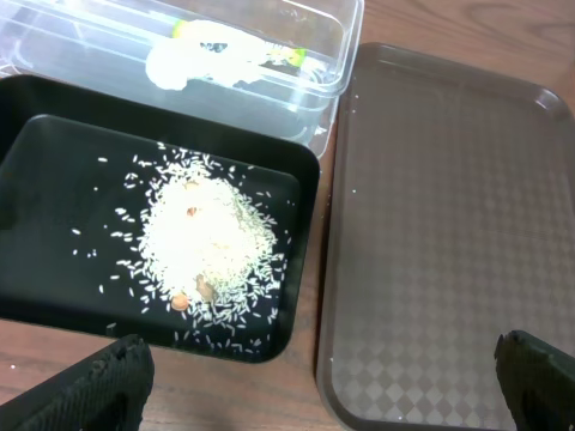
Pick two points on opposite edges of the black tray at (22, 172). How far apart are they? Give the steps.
Physical size ≈ 18.9 cm
Opposite edges: (98, 332), (139, 104)
Apparent size = sqrt((139 - 98)^2 + (332 - 104)^2) = 232 px
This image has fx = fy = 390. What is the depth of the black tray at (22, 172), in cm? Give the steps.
Distance = focal length * physical size / apparent size = 390 * 18.9 / 232 = 31.8 cm
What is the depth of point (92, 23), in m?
0.28
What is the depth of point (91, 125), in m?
0.35
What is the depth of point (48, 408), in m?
0.06
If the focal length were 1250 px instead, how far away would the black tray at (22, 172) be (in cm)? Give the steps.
Distance = focal length * physical size / apparent size = 1250 * 18.9 / 232 = 101.8 cm
